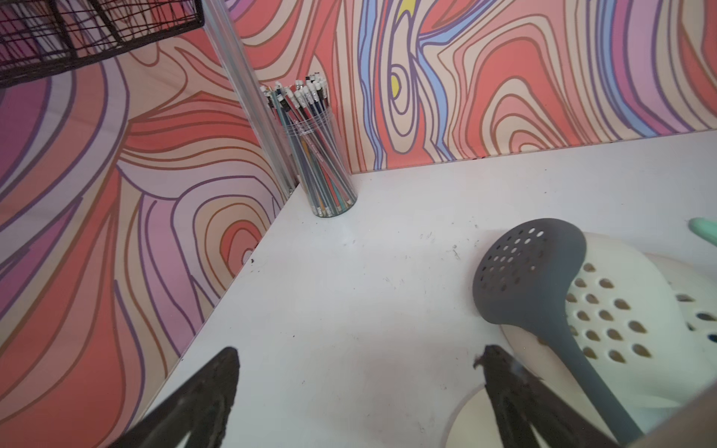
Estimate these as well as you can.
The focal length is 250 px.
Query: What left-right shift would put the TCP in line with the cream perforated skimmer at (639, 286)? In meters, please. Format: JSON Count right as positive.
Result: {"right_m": 0.174}
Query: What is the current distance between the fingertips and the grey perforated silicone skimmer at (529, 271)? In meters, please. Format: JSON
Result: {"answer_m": 0.165}
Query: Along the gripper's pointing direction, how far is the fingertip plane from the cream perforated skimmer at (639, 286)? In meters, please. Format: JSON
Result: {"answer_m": 0.059}
